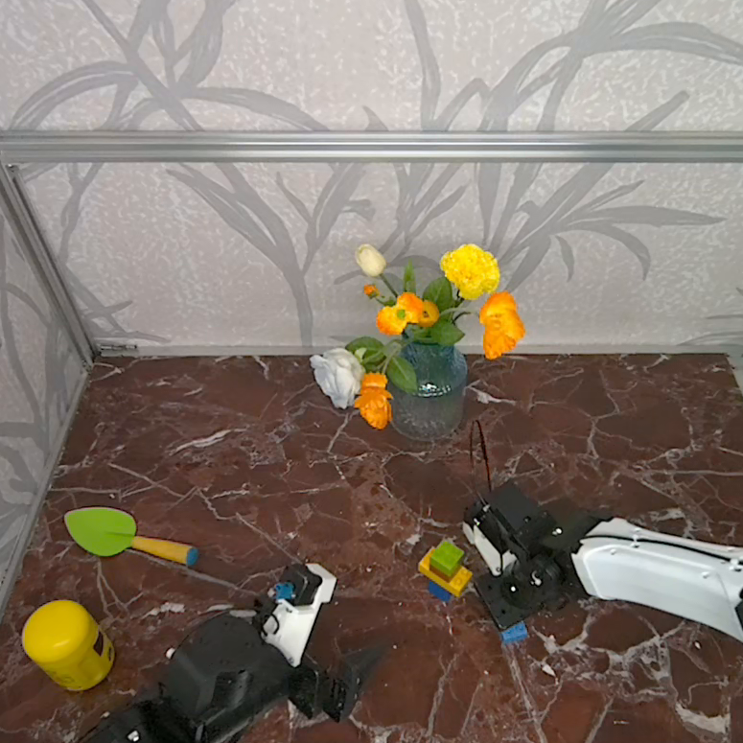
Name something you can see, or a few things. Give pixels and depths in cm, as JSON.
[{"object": "green toy shovel", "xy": [101, 531], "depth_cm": 100.4}, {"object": "aluminium frame crossbar", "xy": [3, 150], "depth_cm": 95.0}, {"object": "yellow plastic jar", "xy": [62, 638], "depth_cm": 79.9}]
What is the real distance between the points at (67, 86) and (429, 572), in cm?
78.5
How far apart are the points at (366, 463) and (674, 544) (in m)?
0.567
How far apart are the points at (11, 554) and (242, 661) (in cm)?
62.8
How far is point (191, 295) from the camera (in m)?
1.186
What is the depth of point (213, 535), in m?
1.005
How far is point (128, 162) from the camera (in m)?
0.999
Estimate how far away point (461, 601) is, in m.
0.934
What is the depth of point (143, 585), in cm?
96.0
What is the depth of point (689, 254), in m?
1.134
